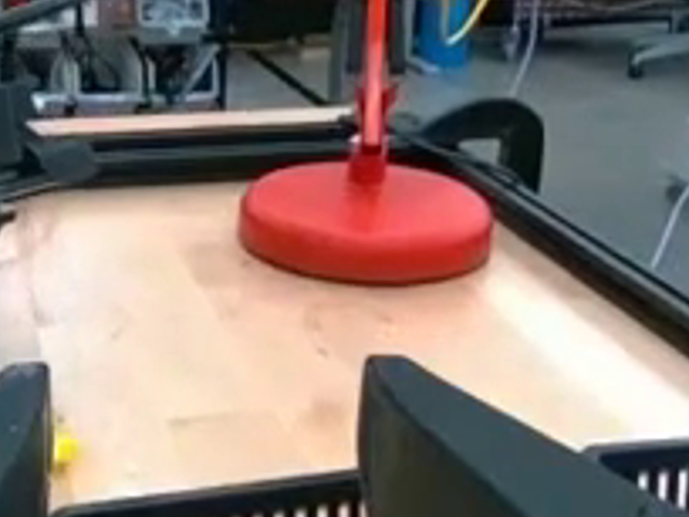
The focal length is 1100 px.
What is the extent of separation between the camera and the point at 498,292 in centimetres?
61.6

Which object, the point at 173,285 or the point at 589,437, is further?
the point at 173,285

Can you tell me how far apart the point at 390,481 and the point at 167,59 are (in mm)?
2309

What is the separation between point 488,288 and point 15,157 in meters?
0.286

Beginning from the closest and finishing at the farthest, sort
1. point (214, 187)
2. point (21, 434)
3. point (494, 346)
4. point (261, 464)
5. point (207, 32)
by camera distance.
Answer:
1. point (21, 434)
2. point (261, 464)
3. point (494, 346)
4. point (214, 187)
5. point (207, 32)

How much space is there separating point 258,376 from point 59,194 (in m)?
0.283

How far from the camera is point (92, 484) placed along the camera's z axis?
0.412 meters

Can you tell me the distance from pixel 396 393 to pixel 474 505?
0.017 metres

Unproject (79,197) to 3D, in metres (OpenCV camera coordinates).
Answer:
(-0.178, -0.041, 0.718)

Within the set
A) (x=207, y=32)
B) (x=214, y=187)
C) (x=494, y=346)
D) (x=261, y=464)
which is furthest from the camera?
(x=207, y=32)

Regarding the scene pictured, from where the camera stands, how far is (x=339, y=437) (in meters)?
0.463

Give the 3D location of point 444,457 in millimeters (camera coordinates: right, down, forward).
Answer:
(7, 15, 89)

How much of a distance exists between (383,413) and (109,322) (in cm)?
46.1

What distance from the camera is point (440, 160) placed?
0.779m

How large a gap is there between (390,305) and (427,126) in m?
0.246

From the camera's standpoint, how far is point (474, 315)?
0.586 meters

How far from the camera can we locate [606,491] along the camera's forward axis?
82mm

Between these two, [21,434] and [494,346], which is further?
[494,346]

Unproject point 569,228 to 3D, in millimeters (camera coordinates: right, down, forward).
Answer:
(123, -18, 672)

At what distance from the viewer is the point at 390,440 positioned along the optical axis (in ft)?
0.325

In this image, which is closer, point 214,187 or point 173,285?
point 173,285

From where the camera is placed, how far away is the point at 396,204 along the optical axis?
66.2 cm

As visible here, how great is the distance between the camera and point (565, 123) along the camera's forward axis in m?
3.998
